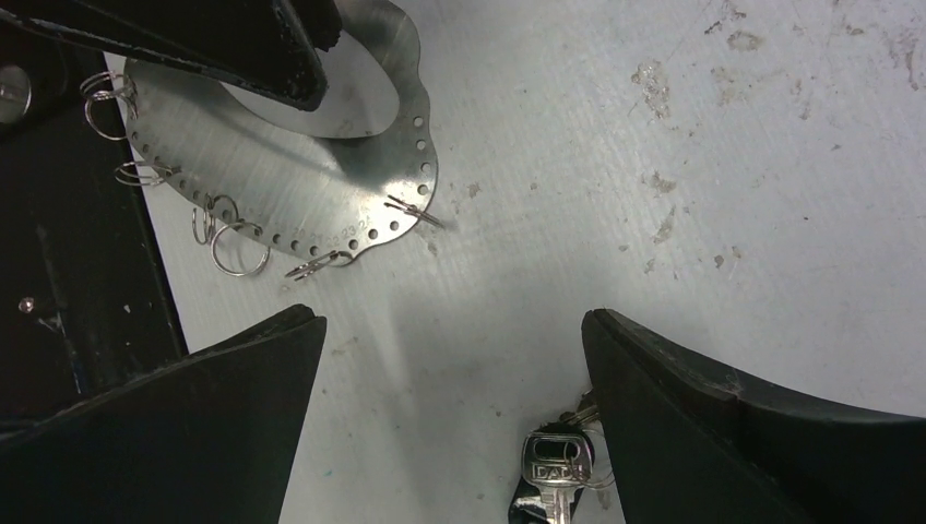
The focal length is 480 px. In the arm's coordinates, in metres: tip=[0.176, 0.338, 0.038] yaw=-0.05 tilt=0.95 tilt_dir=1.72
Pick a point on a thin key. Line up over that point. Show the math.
Thin key: at (557, 452)
Where the gripper would land: (475, 312)
Gap right in the image ≈ 0.031 m
Gap up in the image ≈ -0.048 m
Image right, in the arm's axes = (cos(yaw), sin(yaw)) = (cos(-0.05), sin(-0.05)) = (0.999, -0.050)
Image up, in the arm's axes = (-sin(yaw), cos(yaw)) = (0.050, 0.999)
Move = gap right × image right + gap up × image up = 0.031 × (0.999, -0.050) + (-0.048) × (0.050, 0.999) = (0.029, -0.050) m
Target = tip + move = (0.176, 0.338) + (0.029, -0.050) = (0.205, 0.288) m
Length of the move = √(0.029² + (-0.050)²) = 0.058 m
Lined up to begin with (within 0.02 m)? 0.058 ≥ 0.02, so no
